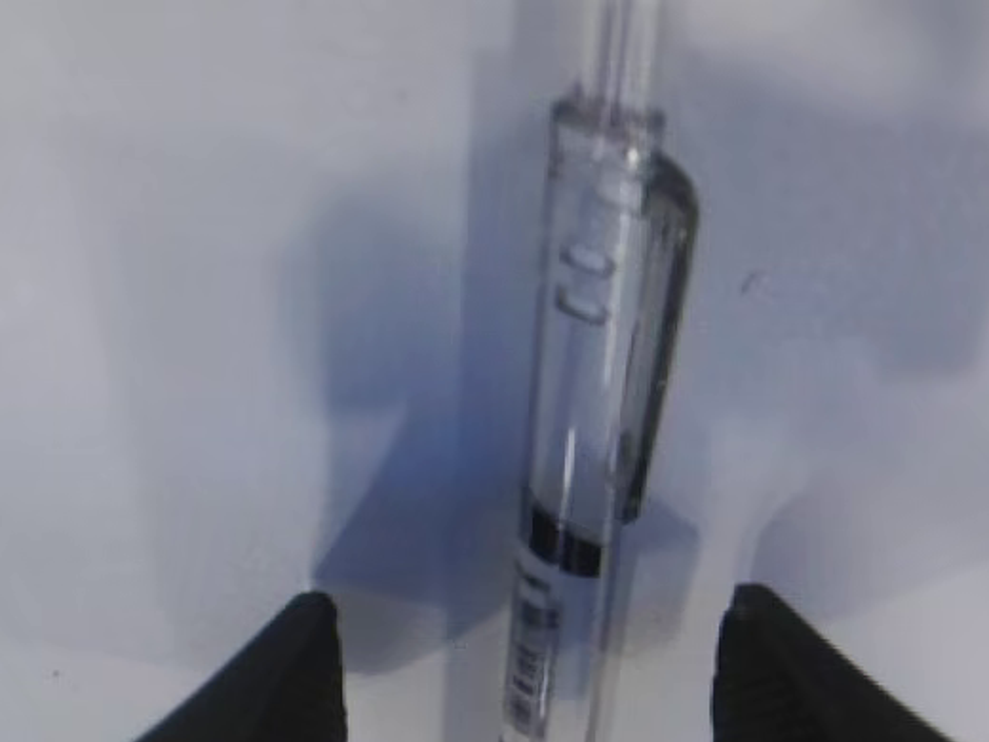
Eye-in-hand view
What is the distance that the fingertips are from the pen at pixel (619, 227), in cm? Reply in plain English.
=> The gap from the gripper tips to the pen at pixel (619, 227) is around 5.4 cm.
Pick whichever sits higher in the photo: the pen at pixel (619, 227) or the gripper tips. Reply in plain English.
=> The pen at pixel (619, 227) is higher in the photo.
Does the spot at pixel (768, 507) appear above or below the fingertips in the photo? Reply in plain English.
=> In the photo, the spot at pixel (768, 507) is above the fingertips.
